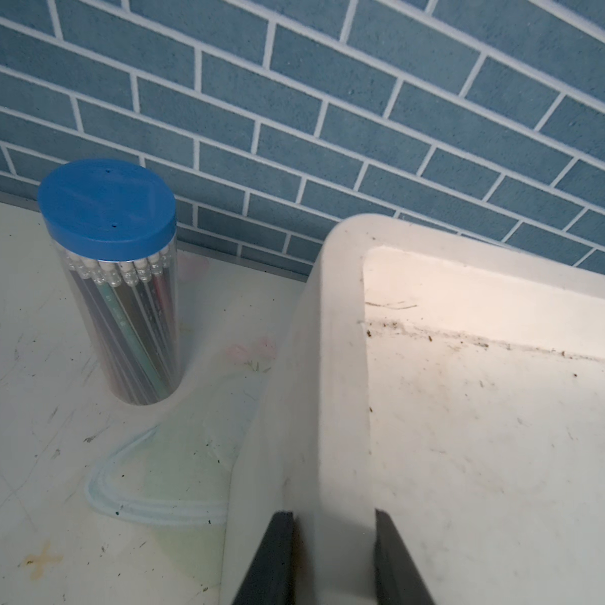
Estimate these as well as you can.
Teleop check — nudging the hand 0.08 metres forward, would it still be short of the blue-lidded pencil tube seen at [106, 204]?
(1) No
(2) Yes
2
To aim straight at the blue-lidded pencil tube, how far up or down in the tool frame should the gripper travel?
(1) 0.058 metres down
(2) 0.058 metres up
2
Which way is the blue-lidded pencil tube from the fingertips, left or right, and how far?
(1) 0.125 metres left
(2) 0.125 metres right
1
